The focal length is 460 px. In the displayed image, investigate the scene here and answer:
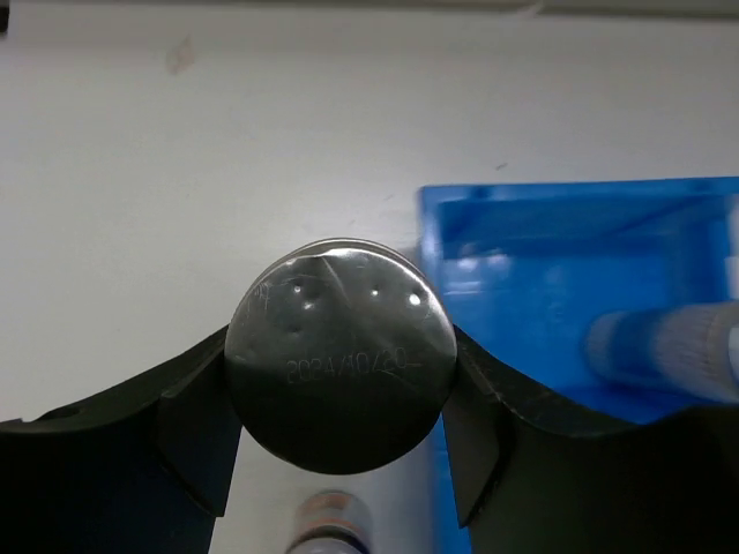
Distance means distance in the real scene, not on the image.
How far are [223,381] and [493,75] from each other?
36.4cm

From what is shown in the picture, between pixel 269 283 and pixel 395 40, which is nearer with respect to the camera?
pixel 269 283

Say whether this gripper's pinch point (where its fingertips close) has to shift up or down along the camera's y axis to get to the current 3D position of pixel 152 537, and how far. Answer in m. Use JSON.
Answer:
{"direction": "down", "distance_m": 0.029}

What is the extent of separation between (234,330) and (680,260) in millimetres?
384

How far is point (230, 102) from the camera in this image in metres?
0.376

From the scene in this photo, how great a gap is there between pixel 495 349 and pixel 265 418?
280 mm

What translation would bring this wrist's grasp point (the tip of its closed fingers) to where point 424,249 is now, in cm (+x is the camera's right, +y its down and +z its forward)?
(4.2, -3.5, 11.0)

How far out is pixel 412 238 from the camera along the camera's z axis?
367 mm

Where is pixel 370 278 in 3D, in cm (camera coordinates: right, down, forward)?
(0.2, -0.1, 10.6)

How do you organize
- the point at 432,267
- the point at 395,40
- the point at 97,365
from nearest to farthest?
the point at 432,267
the point at 97,365
the point at 395,40

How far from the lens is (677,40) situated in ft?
1.268

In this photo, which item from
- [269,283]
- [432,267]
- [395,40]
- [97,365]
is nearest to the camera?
[269,283]

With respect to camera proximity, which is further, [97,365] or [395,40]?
[395,40]

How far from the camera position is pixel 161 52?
1.243ft

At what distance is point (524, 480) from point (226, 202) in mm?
341

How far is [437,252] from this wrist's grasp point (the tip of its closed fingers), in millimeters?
124

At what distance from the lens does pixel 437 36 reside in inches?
15.13

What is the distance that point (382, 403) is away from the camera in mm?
108

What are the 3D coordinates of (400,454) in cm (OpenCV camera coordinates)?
(1.0, 4.2, 11.0)

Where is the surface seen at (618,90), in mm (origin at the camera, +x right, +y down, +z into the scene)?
(219, -162, 382)

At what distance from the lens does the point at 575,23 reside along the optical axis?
387mm

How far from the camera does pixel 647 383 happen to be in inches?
12.01

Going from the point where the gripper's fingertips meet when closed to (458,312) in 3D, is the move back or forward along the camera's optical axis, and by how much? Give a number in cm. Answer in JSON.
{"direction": "forward", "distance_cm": 20.9}

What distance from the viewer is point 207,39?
381mm

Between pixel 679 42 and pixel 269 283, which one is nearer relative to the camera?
pixel 269 283

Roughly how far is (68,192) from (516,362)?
386 mm

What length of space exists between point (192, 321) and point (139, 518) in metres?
0.299
